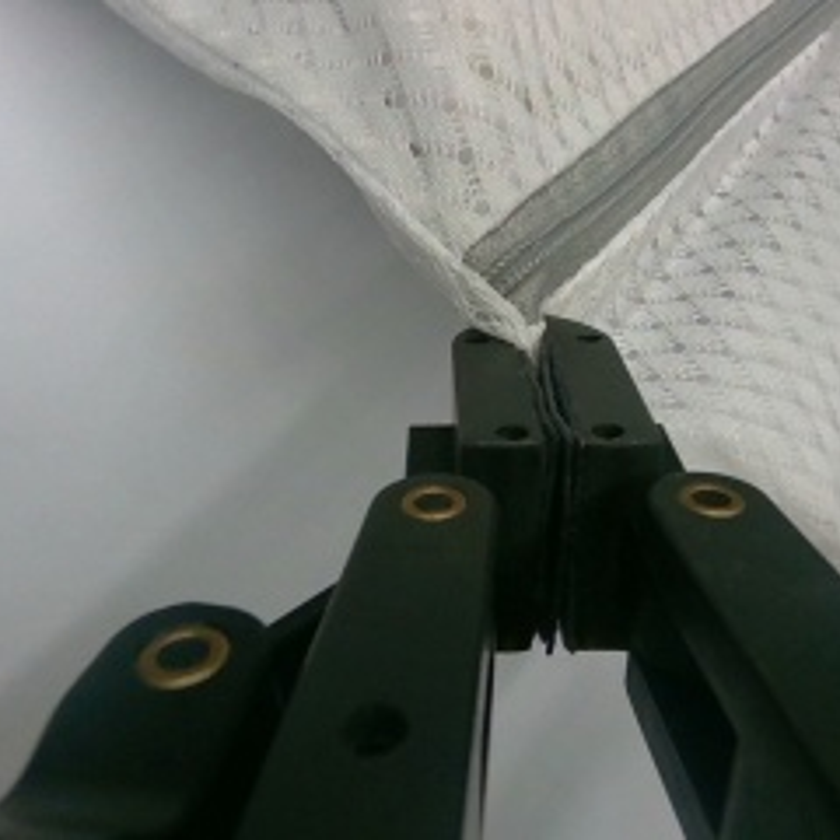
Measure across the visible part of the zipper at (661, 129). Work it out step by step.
Actual size ≈ 1.8 cm
Opposite edges: (638, 105), (691, 160)
Size in pixels = √((691 - 638)² + (160 - 105)²) = 76 px
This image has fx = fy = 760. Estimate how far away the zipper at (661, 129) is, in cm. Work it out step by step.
Distance from the camera = focal length × actual size / size in pixels = 760 × 1.8 / 76 = 18.0 cm
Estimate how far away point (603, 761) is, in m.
0.148
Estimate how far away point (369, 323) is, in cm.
17.5
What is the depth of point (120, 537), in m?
0.138
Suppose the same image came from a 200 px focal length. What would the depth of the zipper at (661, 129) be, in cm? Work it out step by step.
Distance from the camera = focal length × actual size / size in pixels = 200 × 1.8 / 76 = 4.7 cm
